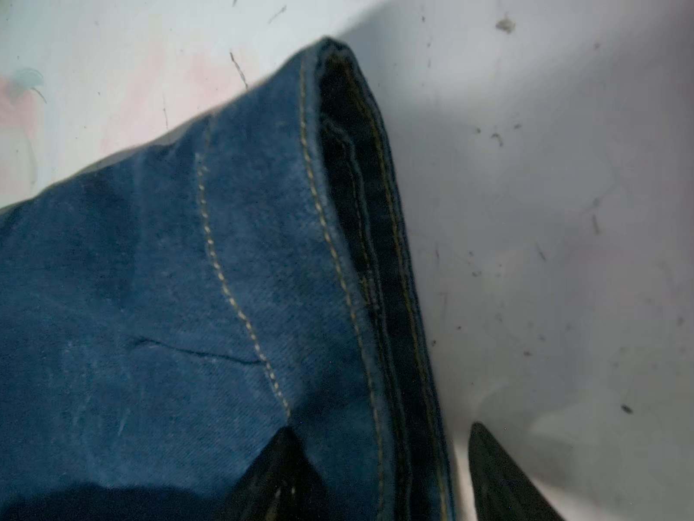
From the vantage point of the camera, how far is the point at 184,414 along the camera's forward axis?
0.122m

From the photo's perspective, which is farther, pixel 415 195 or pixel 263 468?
pixel 415 195

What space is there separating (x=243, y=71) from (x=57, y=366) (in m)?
0.169

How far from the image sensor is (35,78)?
20.3 cm

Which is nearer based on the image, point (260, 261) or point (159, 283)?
point (260, 261)

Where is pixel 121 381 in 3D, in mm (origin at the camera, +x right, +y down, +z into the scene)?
(-100, 51, 141)

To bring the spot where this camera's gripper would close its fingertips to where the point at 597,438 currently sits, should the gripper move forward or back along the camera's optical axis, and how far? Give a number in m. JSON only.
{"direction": "back", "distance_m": 0.017}

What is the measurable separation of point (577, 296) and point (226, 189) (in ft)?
0.322

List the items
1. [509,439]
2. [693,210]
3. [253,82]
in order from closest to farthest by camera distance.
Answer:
[693,210], [509,439], [253,82]

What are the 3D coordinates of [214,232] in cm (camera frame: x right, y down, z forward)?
(-3.4, -0.7, 8.2)

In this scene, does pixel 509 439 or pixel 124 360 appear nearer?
pixel 509 439

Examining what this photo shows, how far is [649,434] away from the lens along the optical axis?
69mm

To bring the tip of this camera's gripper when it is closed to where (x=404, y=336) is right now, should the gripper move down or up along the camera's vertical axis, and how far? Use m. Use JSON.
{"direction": "up", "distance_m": 0.030}

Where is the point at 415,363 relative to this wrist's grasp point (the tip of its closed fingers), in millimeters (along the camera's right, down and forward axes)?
(14, -22, 3)

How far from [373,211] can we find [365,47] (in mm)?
53

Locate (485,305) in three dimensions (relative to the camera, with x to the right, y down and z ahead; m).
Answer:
(0.044, 0.013, 0.087)

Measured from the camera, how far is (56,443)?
0.176 metres

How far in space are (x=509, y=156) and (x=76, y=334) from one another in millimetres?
197

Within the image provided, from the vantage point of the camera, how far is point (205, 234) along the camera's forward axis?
8.4 centimetres

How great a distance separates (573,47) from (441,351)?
0.089 meters

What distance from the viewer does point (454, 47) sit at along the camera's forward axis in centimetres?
8.8

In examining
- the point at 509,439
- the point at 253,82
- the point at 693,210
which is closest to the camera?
the point at 693,210

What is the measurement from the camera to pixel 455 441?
94mm

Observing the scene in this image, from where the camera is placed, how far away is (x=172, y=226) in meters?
0.094

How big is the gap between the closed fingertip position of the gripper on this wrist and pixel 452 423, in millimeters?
27

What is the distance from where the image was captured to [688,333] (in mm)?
65

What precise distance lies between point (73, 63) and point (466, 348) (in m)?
0.245
